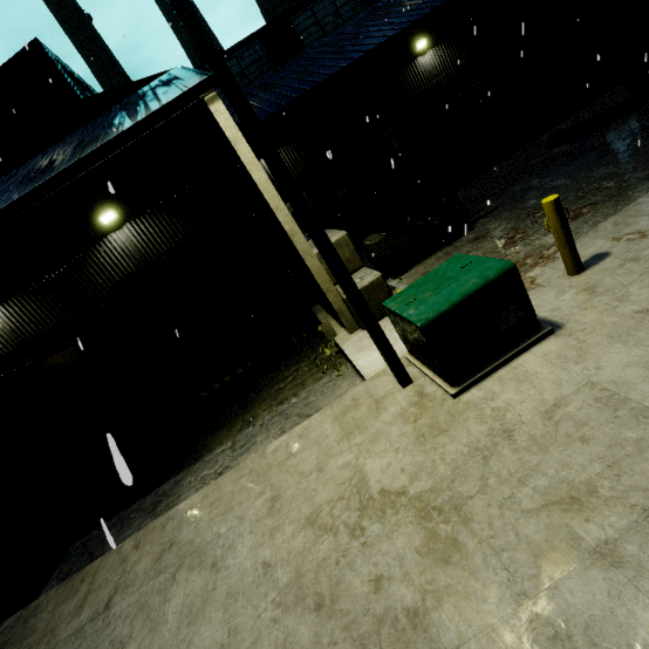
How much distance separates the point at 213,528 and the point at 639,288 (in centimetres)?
617

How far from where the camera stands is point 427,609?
9.37 feet

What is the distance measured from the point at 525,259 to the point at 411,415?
412 centimetres

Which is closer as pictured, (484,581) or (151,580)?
(484,581)

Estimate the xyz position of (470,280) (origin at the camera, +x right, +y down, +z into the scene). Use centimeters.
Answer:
(178, -53, 458)

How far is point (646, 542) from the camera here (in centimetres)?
250

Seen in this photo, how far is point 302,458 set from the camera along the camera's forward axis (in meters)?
5.28

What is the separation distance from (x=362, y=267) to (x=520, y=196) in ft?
15.8

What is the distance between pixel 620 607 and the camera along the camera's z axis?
2.31 meters

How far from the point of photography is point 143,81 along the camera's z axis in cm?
1155

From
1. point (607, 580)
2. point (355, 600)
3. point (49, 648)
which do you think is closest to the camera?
point (607, 580)

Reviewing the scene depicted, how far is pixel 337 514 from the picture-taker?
4.09m

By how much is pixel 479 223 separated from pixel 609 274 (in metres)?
5.32

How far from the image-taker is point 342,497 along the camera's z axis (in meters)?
4.27

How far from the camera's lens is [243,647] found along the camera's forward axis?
11.1ft

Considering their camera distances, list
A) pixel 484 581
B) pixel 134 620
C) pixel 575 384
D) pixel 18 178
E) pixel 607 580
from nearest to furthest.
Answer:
pixel 607 580, pixel 484 581, pixel 575 384, pixel 134 620, pixel 18 178

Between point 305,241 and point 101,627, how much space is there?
22.4 feet

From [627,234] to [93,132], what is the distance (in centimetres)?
1088

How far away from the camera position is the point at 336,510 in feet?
13.6

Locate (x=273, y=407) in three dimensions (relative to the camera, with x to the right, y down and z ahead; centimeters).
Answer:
(-118, 193, 869)

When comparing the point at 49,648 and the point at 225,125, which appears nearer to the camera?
the point at 49,648

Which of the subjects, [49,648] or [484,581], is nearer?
[484,581]

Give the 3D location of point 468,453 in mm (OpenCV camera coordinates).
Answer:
(1473, 1335, 3851)
